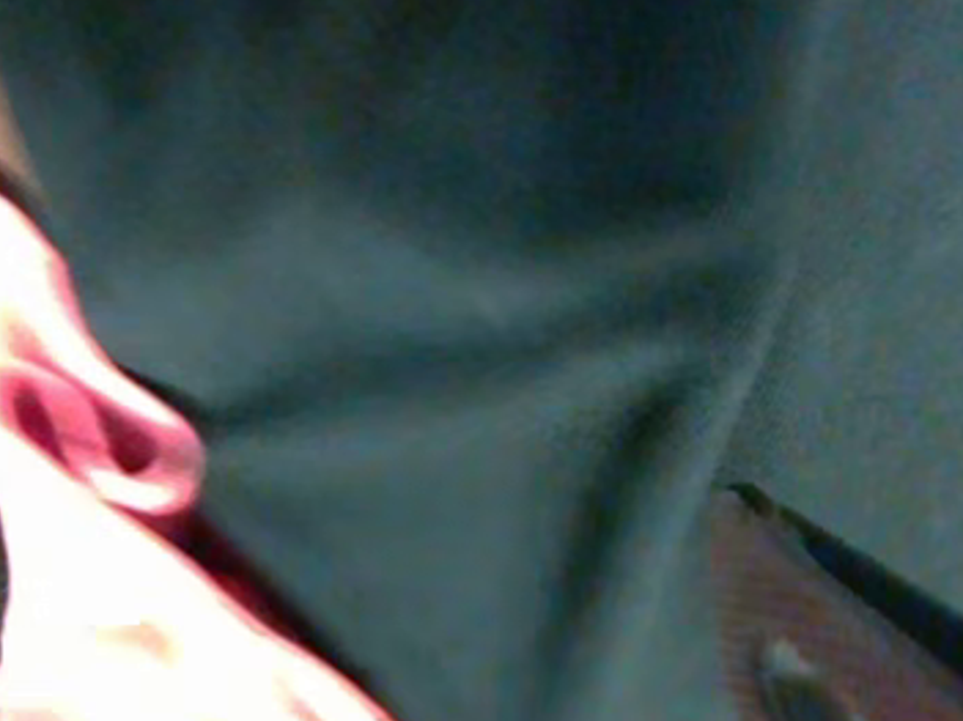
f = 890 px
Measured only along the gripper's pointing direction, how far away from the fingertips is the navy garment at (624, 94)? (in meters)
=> About 0.044 m.
